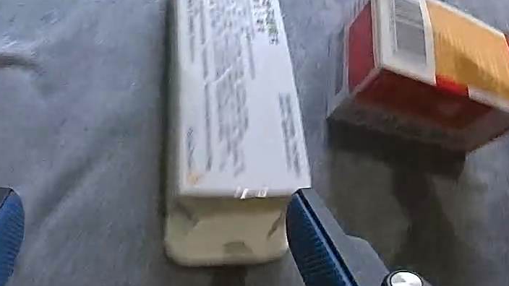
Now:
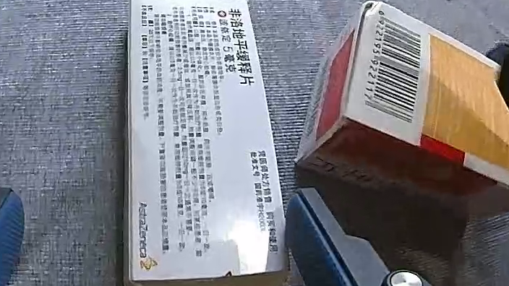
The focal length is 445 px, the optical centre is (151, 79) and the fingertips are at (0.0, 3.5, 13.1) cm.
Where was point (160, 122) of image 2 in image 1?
[204, 66]
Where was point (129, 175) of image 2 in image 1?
[177, 107]
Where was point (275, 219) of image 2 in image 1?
[298, 151]
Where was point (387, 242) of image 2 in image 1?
[393, 188]
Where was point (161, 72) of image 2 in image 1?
[204, 28]
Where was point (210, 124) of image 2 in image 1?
[245, 71]
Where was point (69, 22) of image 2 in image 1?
out of view
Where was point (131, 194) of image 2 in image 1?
[180, 122]
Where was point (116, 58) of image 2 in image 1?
[161, 16]
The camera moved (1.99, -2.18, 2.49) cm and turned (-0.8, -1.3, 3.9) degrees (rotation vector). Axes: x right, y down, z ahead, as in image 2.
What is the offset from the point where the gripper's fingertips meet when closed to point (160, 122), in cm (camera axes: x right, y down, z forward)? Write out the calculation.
Match in image 1: (204, 66)
Lens distortion: small
With the camera's turn undone = (204, 66) rotated by (0.8, 1.3, -3.9) degrees = (213, 56)
Disparity in y = 56 − 122 = -66 px
Pixels from centre = 56 − 79 = -23 px
Depth = (focal length × move down − pixels from centre × move ahead) / disparity = (445 × (-2.18) − (-23) × 2.49) / (-66) = (-970.1 − (-57.27)) / (-66) = -912.83 / (-66) = 13.8 cm
Right of the camera = (x − centre x) × depth / focal length = (160 − 151) × 13.8 / 445 = 0.3 cm
Down from the camera = (y − centre y) × depth / focal length = (122 − 79) × 13.8 / 445 = 1.3 cm
Offset = (right, down, depth) − fingertips = (0.3, 1.3, 13.8) − (0.0, 3.5, 13.1) = (0.3, -2.2, 0.7) cm
Between the fingers? no
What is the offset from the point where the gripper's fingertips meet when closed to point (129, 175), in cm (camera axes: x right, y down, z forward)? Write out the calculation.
Match in image 1: (177, 107)
Lens distortion: small
With the camera's turn undone = (177, 107) rotated by (0.8, 1.3, -3.9) degrees = (189, 99)
Disparity in y = 99 − 175 = -76 px
Pixels from centre = 99 − 79 = 20 px
Depth = (focal length × move down − pixels from centre × move ahead) / disparity = (445 × (-2.18) − 20 × 2.49) / (-76) = (-970.1 − 49.8) / (-76) = -1019.9 / (-76) = 13.4 cm
Right of the camera = (x − centre x) × depth / focal length = (129 − 151) × 13.4 / 445 = -0.7 cm
Down from the camera = (y − centre y) × depth / focal length = (175 − 79) × 13.4 / 445 = 2.9 cm
Offset = (right, down, depth) − fingertips = (-0.7, 2.9, 13.4) − (0.0, 3.5, 13.1) = (-0.7, -0.6, 0.3) cm
Between the fingers? yes
